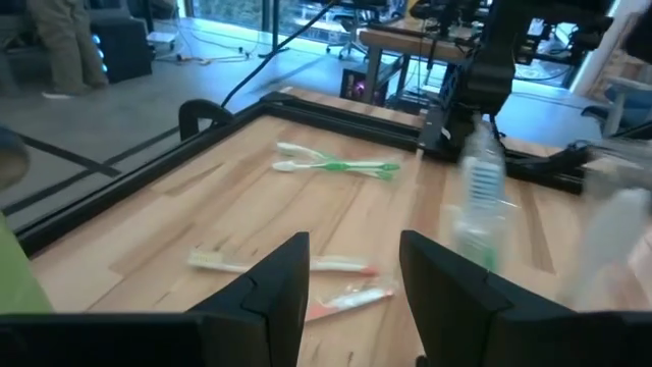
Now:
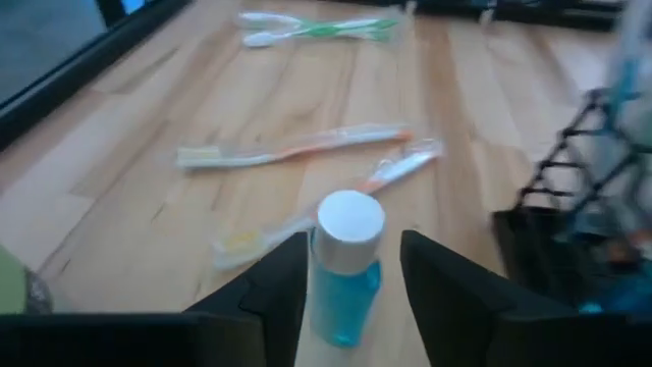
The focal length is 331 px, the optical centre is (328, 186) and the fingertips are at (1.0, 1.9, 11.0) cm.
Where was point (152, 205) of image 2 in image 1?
[160, 291]
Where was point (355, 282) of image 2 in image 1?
out of view
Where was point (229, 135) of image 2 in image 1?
[235, 243]
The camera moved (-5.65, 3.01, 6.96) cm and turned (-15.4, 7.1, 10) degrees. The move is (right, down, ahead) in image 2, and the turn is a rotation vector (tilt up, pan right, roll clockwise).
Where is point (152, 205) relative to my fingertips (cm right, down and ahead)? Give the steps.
In image 1: (160, 291)
Lens distortion: small
With the camera's turn undone = (160, 291) rotated by (15.4, -7.1, -10) degrees = (131, 234)
Parallax in y = 234 - 205 = 29 px
Pixels from centre = 234 - 186 = 48 px
Depth = (focal length * move down - pixels from centre * move ahead) / parallax = (331 * 3.01 - 48 * 6.96) / 29 = (996.31 - 334.08) / 29 = 662.23 / 29 = 22.8 cm
Right of the camera = (x - centre x) * depth / focal length = (152 - 328) * 22.8 / 331 = -12.1 cm
Down from the camera = (y - centre y) * depth / focal length = (205 - 186) * 22.8 / 331 = 1.3 cm
From the fingertips = (right, down, depth) - fingertips = (-12.1, 1.3, 22.8) - (1.0, 1.9, 11.0) = (-13.1, -0.6, 11.8) cm
Is that point where the fingertips would close? no
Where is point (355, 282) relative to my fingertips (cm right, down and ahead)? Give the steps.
In image 1: out of view, so can't triangulate
Depth: about 11.5 cm
Right of the camera = (x - centre x) * depth / focal length = (355 - 328) * 11.5 / 331 = 0.9 cm
Down from the camera = (y - centre y) * depth / focal length = (282 - 186) * 11.5 / 331 = 3.3 cm
From the fingertips = (right, down, depth) - fingertips = (0.9, 3.3, 11.5) - (1.0, 1.9, 11.0) = (-0.1, 1.4, 0.5) cm
Is that point where the fingertips would close? maybe
